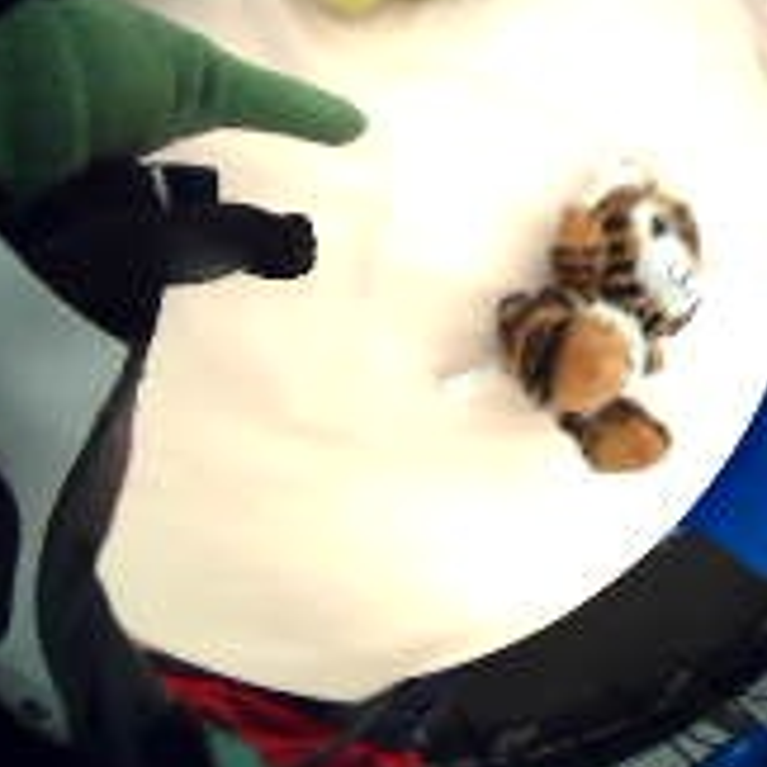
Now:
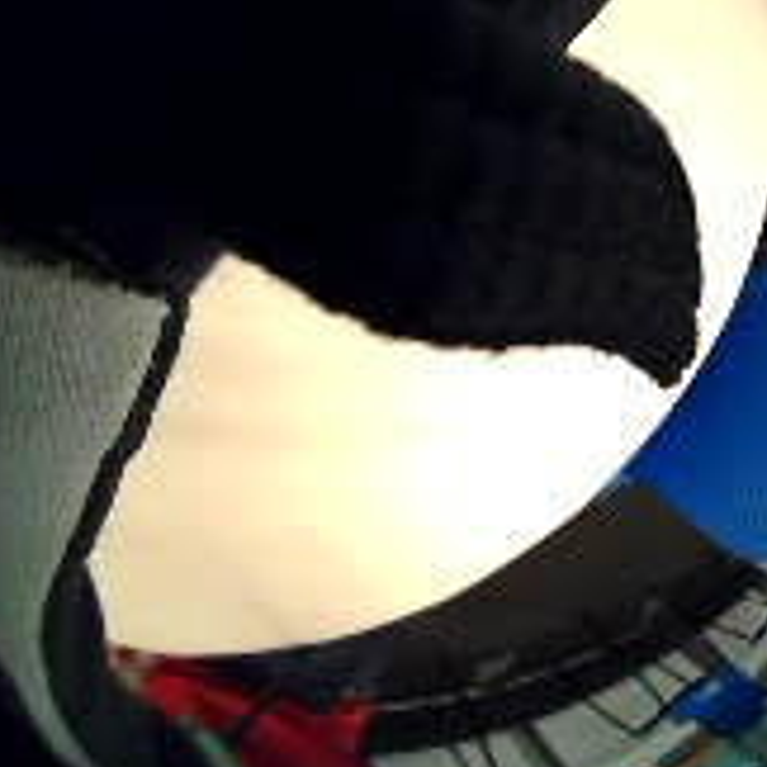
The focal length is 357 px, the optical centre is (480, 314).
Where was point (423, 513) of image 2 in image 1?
[597, 521]
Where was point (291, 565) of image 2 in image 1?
[507, 567]
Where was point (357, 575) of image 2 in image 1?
[547, 573]
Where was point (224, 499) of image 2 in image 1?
[480, 513]
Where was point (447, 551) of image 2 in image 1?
[604, 553]
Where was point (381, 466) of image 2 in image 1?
[582, 484]
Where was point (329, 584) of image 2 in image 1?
[526, 583]
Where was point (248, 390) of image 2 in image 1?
[518, 431]
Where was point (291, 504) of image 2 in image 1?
[524, 514]
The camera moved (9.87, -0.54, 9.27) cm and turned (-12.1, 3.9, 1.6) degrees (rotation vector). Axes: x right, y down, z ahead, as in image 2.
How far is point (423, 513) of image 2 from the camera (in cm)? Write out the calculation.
Match in image 1: (597, 521)
Lens distortion: too large to triangulate
Estimated depth ≈ 16.3 cm
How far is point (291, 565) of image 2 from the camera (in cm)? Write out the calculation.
Match in image 1: (507, 567)
Lens distortion: too large to triangulate
Estimated depth ≈ 13.7 cm
